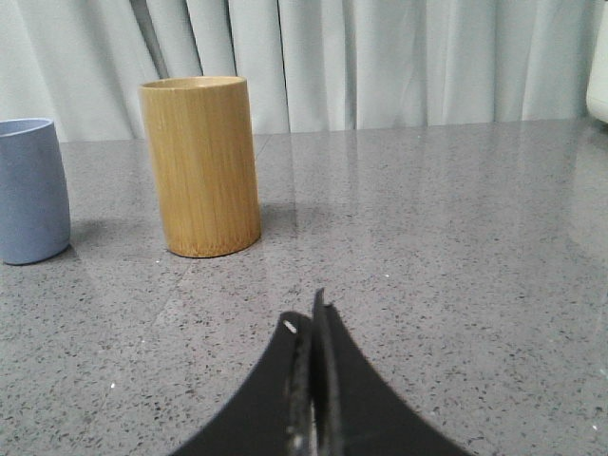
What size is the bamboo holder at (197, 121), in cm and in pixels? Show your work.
Actual size ≈ 14.9 cm
Edges: (191, 78), (211, 255)
Size in the image = √((211 - 191)² + (255 - 78)²) = 178 px
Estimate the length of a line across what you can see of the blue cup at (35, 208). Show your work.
Actual size ≈ 11.9 cm
Edges: (35, 119), (35, 261)
Size in the image = 261 - 119 = 142 px
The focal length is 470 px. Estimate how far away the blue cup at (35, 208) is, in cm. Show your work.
Distance from the camera = focal length · actual size / size in the image = 470 · 11.9 / 142 = 39.4 cm
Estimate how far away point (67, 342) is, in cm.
28.1
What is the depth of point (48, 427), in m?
0.221
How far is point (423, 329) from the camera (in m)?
0.268
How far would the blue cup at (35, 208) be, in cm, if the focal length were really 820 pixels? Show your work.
Distance from the camera = focal length · actual size / size in the image = 820 · 11.9 / 142 = 68.7 cm
